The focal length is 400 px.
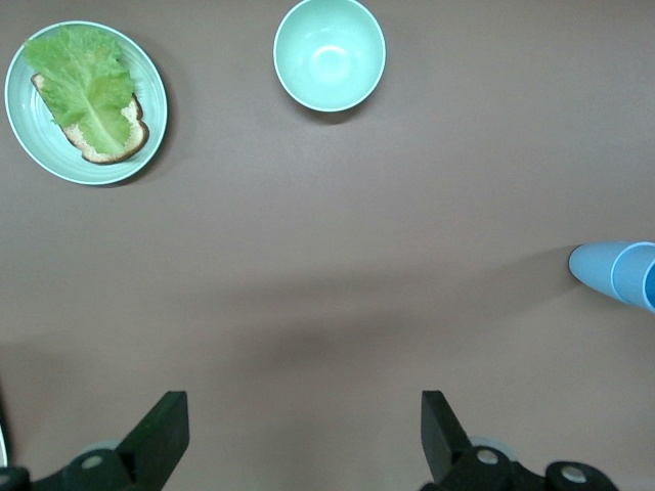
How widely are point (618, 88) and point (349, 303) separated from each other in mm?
480

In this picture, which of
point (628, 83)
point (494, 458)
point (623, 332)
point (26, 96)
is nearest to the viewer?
point (494, 458)

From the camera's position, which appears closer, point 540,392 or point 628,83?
point 628,83

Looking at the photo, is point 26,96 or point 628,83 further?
point 628,83

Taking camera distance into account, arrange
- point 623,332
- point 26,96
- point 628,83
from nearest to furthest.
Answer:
point 26,96
point 628,83
point 623,332

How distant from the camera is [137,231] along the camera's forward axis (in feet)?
1.814

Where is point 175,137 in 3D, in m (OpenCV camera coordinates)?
(-0.210, -0.152, 0.535)

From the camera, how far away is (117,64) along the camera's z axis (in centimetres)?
48.7

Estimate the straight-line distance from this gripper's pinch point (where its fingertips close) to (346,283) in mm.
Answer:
412

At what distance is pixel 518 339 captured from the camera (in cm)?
59.6

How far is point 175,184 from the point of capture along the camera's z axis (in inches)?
21.45

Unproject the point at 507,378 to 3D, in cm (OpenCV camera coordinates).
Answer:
(27.1, 19.9, 60.6)

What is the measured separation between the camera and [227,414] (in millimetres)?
600

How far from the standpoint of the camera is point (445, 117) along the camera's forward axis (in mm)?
543

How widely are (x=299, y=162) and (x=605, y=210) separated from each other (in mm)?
447

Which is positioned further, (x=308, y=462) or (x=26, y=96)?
(x=308, y=462)

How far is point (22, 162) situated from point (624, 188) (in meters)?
0.845

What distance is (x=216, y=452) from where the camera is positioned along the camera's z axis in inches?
23.97

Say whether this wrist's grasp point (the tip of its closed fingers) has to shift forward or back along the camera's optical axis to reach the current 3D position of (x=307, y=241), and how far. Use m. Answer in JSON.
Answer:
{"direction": "forward", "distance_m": 0.399}

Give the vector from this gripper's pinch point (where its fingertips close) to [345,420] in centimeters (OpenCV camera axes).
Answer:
(3.3, 20.1, 44.3)

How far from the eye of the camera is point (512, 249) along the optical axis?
0.575m

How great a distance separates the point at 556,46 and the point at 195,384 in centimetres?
69.9

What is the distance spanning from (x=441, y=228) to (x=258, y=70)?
332 millimetres

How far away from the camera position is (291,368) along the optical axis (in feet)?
1.940

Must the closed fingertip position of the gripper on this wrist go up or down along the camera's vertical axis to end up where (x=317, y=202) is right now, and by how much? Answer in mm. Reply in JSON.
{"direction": "up", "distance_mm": 129}

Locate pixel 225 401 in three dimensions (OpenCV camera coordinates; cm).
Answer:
(-15.9, 22.9, 59.6)

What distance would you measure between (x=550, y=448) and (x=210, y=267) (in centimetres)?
60.1
